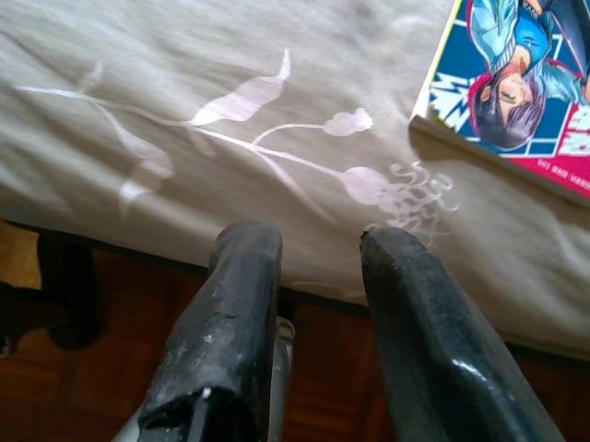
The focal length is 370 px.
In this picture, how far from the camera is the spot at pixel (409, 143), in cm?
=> The spot at pixel (409, 143) appears at a camera distance of 23.3 centimetres.
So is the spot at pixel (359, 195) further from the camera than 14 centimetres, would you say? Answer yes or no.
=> Yes
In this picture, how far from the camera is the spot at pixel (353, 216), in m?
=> The spot at pixel (353, 216) sits 0.234 metres from the camera.
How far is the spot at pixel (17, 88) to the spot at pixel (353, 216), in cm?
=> The estimated distance from the spot at pixel (353, 216) to the spot at pixel (17, 88) is 20.8 centimetres.
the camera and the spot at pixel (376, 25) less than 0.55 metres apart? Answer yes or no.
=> Yes
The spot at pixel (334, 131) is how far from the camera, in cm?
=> Relative to the camera, the spot at pixel (334, 131) sits at a depth of 22.7 centimetres.
